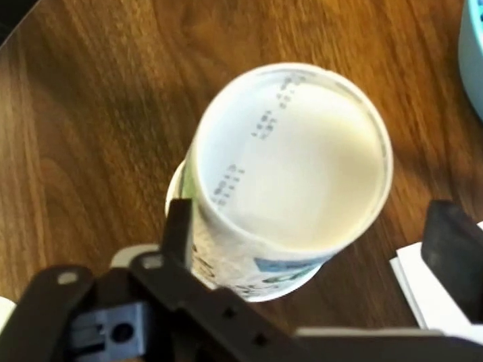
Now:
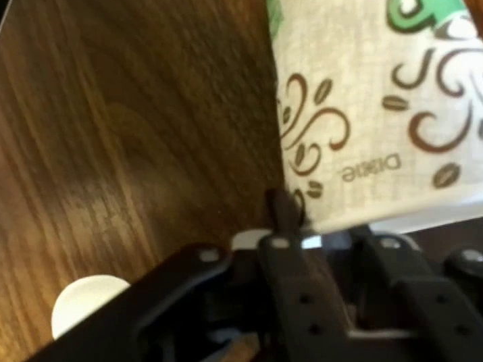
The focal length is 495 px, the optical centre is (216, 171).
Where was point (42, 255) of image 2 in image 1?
out of view
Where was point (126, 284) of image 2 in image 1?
[14, 309]
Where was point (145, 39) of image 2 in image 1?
[82, 112]
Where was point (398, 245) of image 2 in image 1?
on the gripper
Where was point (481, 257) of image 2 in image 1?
on the gripper
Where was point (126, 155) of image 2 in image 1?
[46, 202]
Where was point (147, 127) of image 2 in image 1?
[68, 182]
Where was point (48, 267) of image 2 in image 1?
out of view
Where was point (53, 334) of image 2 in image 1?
out of view
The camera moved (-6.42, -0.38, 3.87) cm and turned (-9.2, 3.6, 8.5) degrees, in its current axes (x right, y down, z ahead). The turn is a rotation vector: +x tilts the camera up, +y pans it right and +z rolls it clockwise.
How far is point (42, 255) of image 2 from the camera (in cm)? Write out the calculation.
In image 1: out of view, so can't triangulate
Depth ≈ 20.3 cm
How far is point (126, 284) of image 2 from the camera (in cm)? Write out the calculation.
In image 1: (14, 309)
Lens distortion: small
Without the rotation = (14, 309) rotated by (9.2, -3.6, -8.5) degrees = (2, 259)
Parallax in x = 2 - 126 = -124 px
Pixels from centre = 2 - 216 = -214 px
Depth = (focal length × move right - pixels from centre × move ahead) / parallax = (495 × (-6.42) - (-214) × 3.87) / (-124) = (-3177.9 - (-828.18)) / (-124) = -2349.72 / (-124) = 18.9 cm
